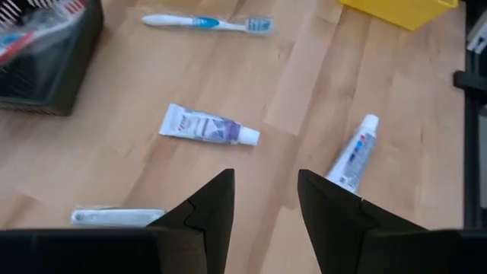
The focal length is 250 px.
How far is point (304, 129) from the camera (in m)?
0.278
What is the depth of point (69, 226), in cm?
21.2
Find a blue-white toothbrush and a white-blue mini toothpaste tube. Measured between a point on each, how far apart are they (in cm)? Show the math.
Blue-white toothbrush: pixel (257, 26), depth ≈ 30.5 cm
White-blue mini toothpaste tube: pixel (188, 124), depth ≈ 24.9 cm
Difference across the image ≈ 14.5 cm
Depth difference = 30.5 - 24.9 = 5.6 cm
Total distance = sqrt(difference across the image^2 + depth difference^2) = sqrt(14.5^2 + 5.6^2) = 15.5 cm
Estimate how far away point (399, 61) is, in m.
0.338
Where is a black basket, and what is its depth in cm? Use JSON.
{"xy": [41, 76], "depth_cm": 25.4}
